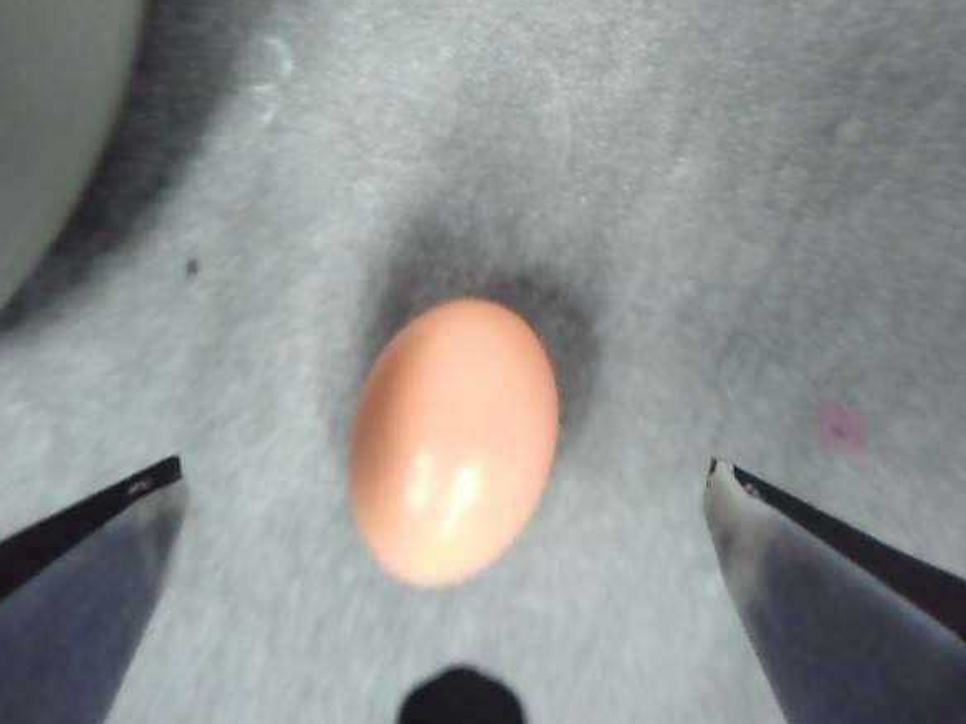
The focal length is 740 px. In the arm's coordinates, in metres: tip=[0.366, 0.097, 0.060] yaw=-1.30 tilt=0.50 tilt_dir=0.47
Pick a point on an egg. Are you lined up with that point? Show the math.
Egg: pixel (454, 440)
Spot straight below the gripper: (456, 472)
Gap right in the picture ≈ -0.001 m
Gap up in the picture ≈ 0.005 m
Picture right, in the arm's axes = (cos(yaw), sin(yaw)) = (cos(-1.30), sin(-1.30)) = (0.267, -0.964)
Picture up, in the arm's axes = (-sin(yaw), cos(yaw)) = (0.964, 0.267)
Move = gap right * picture right + gap up * picture up = -0.001 * (0.267, -0.964) + 0.005 * (0.964, 0.267) = (0.005, 0.002) m
New position = tip + move = (0.366, 0.097) + (0.005, 0.002) = (0.371, 0.099) m
Length of the move = sqrt(0.005^2 + 0.002^2) = 0.005 m
Lined up (within 0.02 m)? 0.005 < 0.02, so yes
